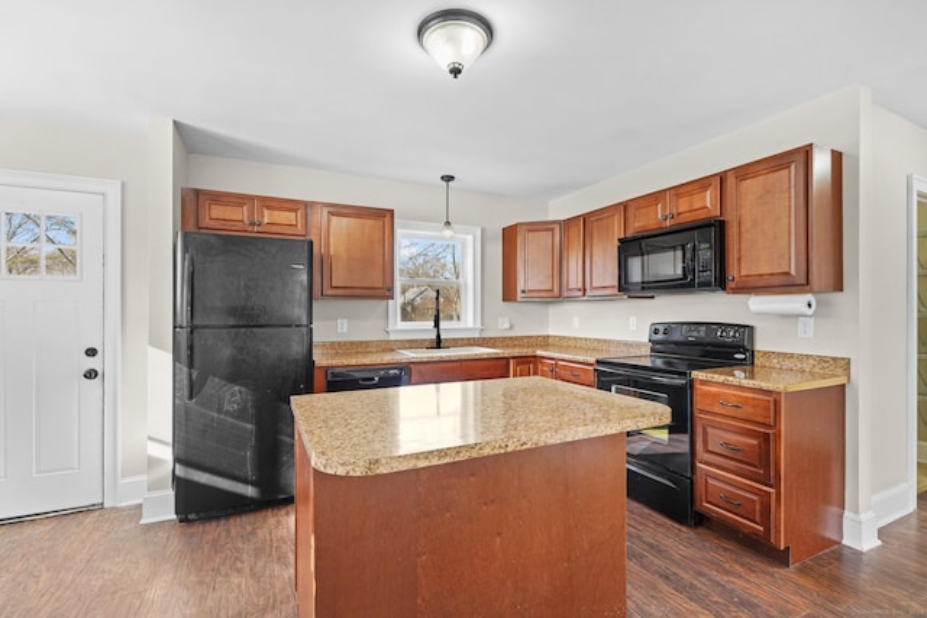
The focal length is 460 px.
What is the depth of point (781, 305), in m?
2.564
